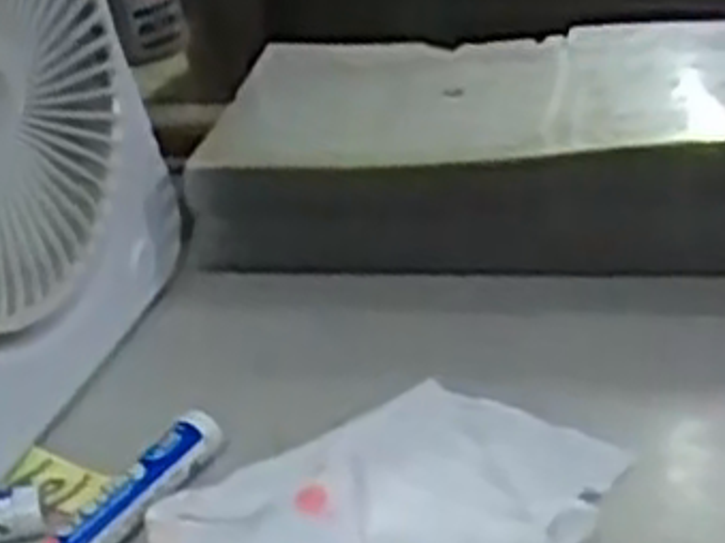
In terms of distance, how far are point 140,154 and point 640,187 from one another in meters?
0.204

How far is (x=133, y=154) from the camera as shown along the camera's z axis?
60.3cm

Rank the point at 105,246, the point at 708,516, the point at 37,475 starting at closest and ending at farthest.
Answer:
the point at 708,516 < the point at 37,475 < the point at 105,246

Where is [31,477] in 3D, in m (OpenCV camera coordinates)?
(-0.116, 0.072, 0.526)

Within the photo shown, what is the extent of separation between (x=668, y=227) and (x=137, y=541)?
22.6cm

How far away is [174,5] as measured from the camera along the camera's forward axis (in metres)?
0.896

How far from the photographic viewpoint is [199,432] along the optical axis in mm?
512

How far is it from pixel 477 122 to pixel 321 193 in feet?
0.222

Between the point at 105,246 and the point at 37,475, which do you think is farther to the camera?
the point at 105,246

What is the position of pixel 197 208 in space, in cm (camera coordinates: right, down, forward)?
(-6.8, -2.6, 61.3)

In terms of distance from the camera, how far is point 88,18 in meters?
0.571

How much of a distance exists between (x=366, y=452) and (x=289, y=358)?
12.3 centimetres

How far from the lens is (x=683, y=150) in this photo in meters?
0.536

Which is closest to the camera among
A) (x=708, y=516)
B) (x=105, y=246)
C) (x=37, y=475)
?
(x=708, y=516)

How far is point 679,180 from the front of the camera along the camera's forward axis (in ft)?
1.781

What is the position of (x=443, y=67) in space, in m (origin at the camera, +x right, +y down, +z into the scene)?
(0.035, -0.089, 0.645)

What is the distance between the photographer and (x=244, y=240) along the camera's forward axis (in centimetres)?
61.6

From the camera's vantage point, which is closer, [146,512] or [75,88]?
[146,512]

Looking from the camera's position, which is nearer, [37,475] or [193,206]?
[37,475]

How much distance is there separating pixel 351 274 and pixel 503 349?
0.087 meters

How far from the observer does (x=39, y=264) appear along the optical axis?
53.8 cm

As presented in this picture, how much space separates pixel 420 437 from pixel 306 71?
0.239 m

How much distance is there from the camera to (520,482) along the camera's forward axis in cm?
47.0
